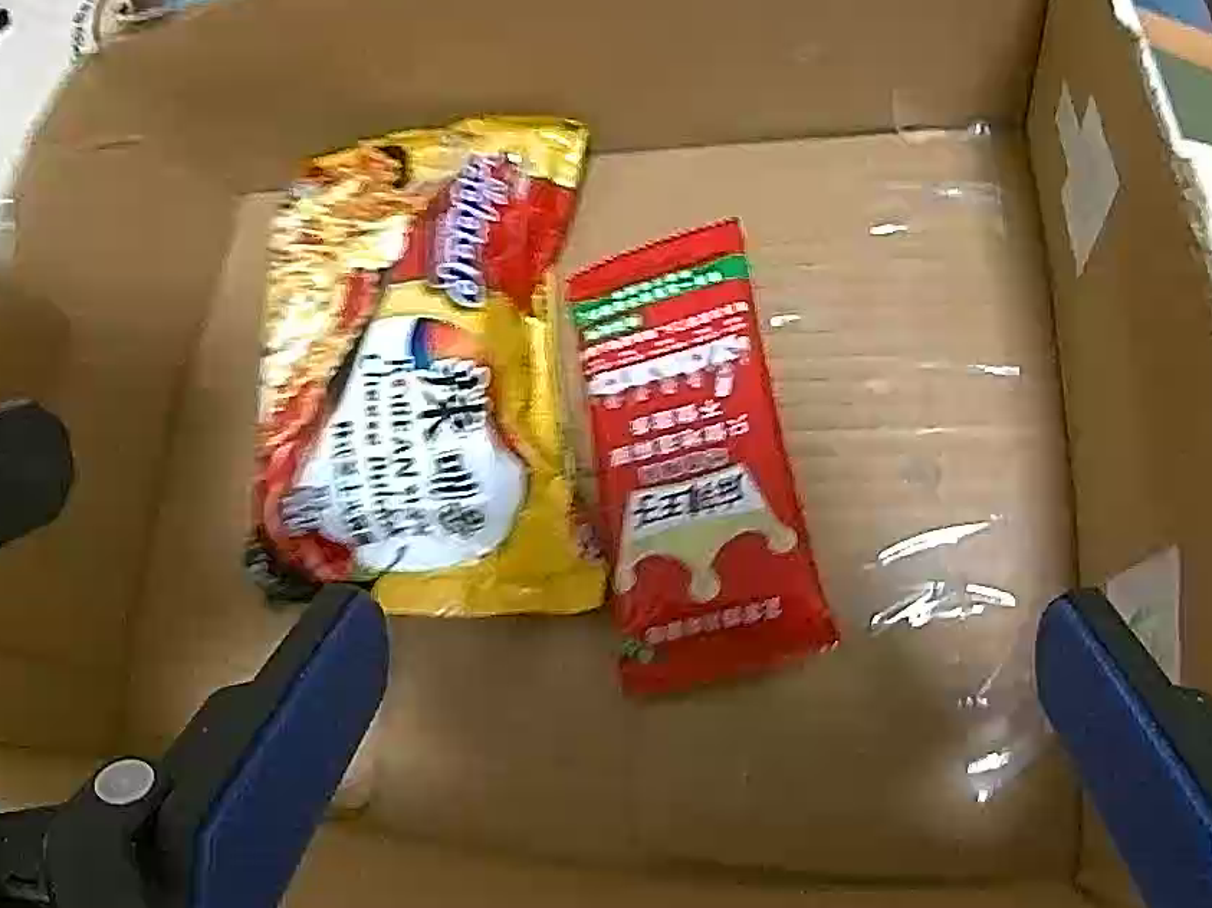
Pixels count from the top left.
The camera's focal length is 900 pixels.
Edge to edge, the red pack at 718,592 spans 0.053 meters.
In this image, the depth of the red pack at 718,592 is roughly 0.230 meters.
